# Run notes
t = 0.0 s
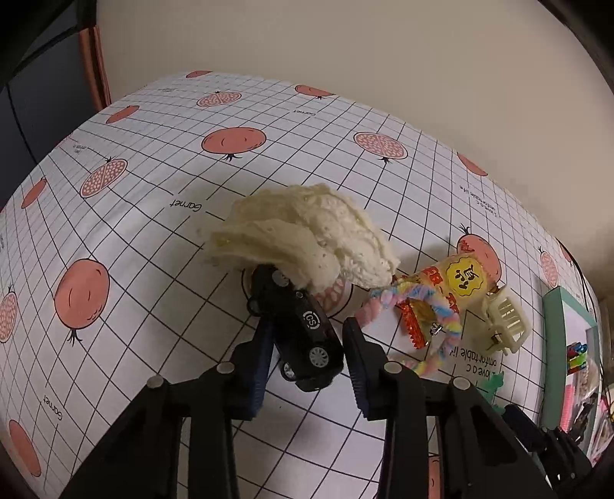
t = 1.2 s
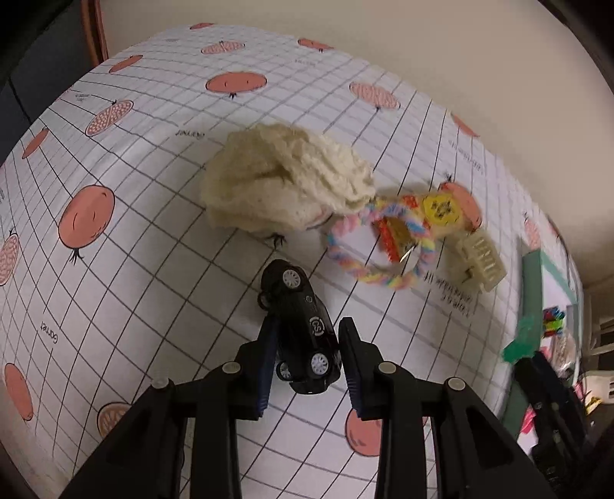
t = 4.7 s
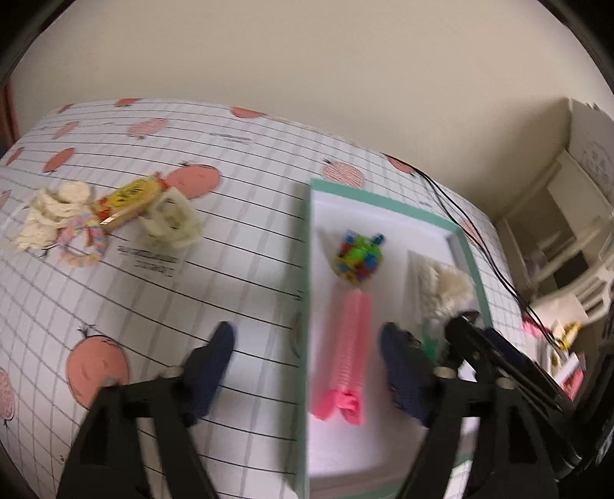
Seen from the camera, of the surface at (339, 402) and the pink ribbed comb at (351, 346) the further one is the pink ribbed comb at (351, 346).
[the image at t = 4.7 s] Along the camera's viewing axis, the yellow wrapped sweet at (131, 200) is 17 cm out.
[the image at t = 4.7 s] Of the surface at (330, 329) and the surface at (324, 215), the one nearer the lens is the surface at (330, 329).
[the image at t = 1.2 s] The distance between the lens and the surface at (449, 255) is 18 cm.
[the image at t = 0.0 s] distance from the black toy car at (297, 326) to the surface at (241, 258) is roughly 4 cm
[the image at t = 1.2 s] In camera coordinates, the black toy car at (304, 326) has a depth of 11 cm.
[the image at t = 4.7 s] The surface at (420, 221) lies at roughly 28 cm from the camera.
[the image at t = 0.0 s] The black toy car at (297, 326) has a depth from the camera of 11 cm.
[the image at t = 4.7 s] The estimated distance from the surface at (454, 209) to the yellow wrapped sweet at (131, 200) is 49 cm.
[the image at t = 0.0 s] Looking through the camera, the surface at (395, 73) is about 28 cm away.
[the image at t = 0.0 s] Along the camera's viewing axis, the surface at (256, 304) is 13 cm out.
